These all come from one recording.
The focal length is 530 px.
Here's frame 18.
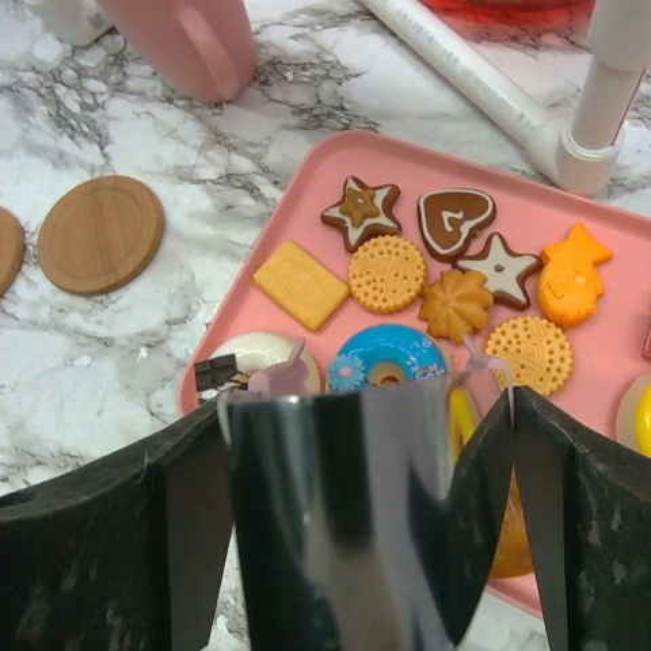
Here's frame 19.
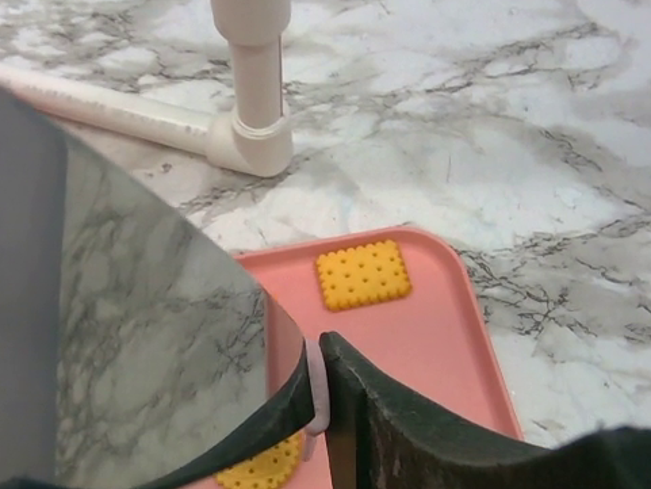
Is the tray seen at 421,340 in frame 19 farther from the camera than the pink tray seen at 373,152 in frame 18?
No
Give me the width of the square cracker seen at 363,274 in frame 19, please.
3.3 cm
